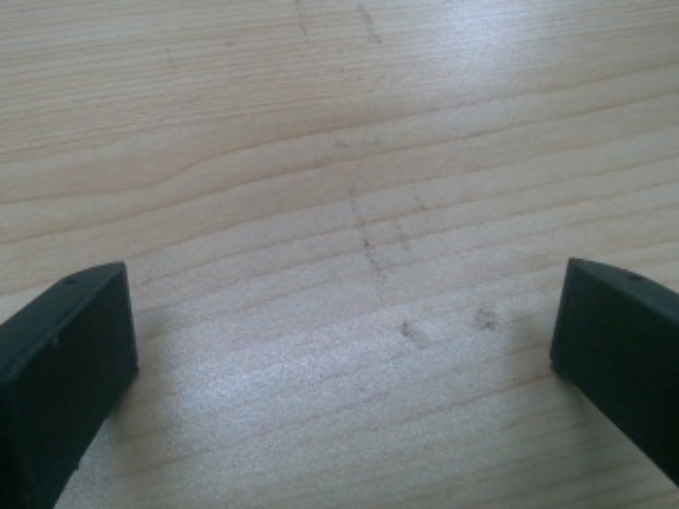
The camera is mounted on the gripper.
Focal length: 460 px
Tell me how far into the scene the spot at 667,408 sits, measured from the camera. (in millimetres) 71
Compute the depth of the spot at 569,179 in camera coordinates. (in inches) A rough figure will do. 5
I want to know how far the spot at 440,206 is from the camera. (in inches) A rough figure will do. 5
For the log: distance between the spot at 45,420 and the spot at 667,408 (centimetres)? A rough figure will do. 9
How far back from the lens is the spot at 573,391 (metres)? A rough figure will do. 0.10
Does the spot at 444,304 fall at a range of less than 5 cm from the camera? nope
